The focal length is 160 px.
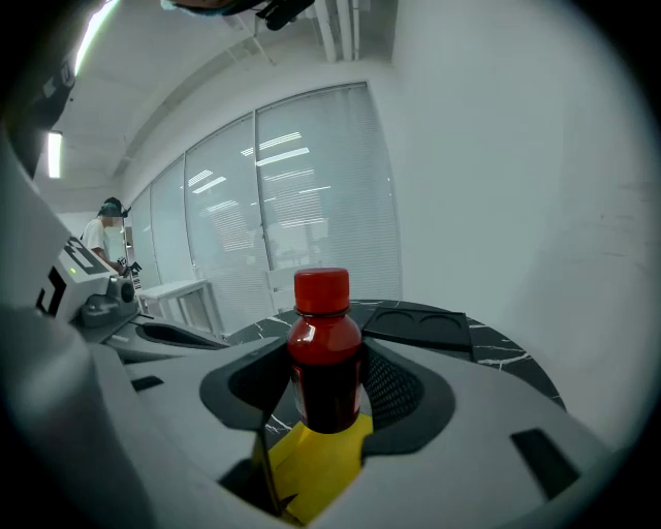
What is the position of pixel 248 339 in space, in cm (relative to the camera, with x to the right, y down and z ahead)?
(-25.3, 23.8, 42.1)

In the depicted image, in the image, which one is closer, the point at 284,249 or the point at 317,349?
the point at 317,349

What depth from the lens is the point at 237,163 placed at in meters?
1.222

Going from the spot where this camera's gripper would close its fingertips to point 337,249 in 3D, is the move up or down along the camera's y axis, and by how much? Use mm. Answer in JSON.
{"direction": "up", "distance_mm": 156}

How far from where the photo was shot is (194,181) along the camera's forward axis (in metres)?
1.327

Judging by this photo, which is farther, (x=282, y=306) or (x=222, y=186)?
(x=222, y=186)

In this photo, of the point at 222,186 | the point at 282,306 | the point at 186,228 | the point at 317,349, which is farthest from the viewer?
the point at 186,228

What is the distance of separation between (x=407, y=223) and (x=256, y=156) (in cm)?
142.3

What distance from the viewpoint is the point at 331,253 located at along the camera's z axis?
48.91 inches

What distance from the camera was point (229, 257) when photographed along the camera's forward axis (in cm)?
139.8

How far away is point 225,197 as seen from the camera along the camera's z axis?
51.10 inches

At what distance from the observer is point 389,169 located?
3.439 feet

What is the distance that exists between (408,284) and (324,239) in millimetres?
760

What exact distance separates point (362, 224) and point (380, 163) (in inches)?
19.83

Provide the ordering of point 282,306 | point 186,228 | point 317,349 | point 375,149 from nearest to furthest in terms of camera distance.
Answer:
point 317,349 → point 282,306 → point 375,149 → point 186,228

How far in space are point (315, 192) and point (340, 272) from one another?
122.9 cm

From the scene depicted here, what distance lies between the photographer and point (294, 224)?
1246 millimetres

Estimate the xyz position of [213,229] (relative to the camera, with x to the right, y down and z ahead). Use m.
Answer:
(-1.213, -0.338, 1.379)

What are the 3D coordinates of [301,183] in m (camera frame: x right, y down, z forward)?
(-0.238, -0.642, 1.176)

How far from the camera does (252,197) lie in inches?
49.43

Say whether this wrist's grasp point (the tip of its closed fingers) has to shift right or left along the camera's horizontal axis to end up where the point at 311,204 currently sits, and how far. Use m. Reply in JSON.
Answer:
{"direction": "left", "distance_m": 0.145}

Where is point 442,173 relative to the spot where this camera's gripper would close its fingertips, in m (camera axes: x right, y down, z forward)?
(0.709, -0.614, 0.669)

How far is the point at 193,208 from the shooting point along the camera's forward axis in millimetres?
1383

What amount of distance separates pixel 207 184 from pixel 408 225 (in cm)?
199.6

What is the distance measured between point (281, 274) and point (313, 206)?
2.059ft

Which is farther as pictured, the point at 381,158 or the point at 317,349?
the point at 381,158

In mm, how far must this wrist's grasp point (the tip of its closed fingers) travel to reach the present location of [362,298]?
1217
